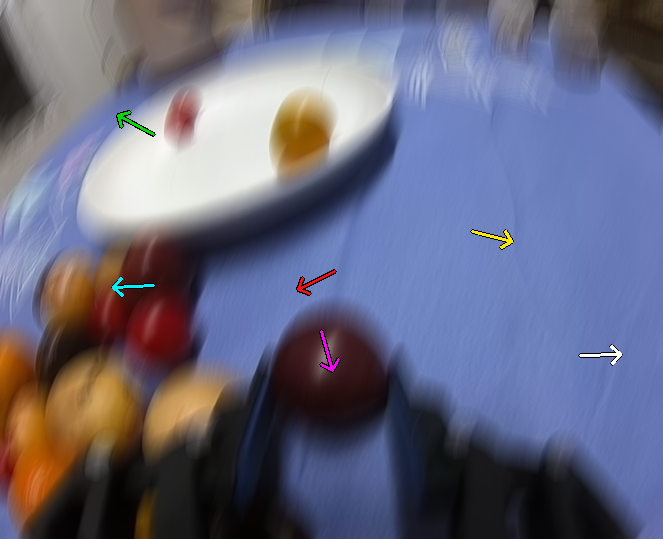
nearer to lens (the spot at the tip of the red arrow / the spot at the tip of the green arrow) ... the spot at the tip of the red arrow
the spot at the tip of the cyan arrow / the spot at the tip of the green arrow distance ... 46.2 centimetres
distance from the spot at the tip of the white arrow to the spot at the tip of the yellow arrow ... 8.0 centimetres
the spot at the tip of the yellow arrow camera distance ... 15.8 centimetres
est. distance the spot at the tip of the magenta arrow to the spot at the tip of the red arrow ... 6.9 centimetres
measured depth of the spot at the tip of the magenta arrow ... 9.9 centimetres
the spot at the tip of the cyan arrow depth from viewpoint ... 16.5 centimetres
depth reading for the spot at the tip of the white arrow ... 10.9 centimetres
